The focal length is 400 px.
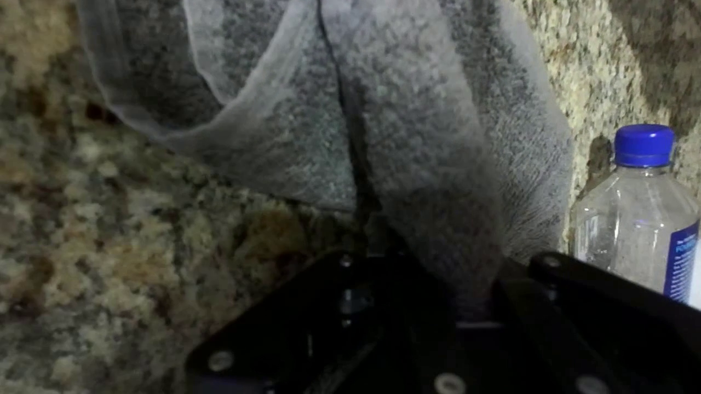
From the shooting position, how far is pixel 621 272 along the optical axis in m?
0.269

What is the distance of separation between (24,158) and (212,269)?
0.205ft

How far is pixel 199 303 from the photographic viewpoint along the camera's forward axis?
0.464 ft

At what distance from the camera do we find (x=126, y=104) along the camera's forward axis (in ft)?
0.368

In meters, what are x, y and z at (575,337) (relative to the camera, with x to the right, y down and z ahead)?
(0.045, 0.028, 0.082)

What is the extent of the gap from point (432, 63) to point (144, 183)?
9.2 centimetres

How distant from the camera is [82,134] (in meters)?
0.112

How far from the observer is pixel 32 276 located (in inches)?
4.38

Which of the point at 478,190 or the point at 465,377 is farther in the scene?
the point at 478,190

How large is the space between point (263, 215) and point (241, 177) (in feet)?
0.069

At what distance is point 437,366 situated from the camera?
73 millimetres

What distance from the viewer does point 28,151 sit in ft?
0.345

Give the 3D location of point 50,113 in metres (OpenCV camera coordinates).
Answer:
(-0.080, -0.023, 0.106)

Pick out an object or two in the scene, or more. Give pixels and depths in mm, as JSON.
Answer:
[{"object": "grey towel", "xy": [422, 109], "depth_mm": 101}, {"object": "bottle", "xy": [632, 219], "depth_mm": 257}]

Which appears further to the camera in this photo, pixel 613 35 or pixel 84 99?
pixel 613 35

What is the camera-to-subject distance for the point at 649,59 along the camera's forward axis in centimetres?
31.6

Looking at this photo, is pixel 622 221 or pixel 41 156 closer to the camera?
pixel 41 156
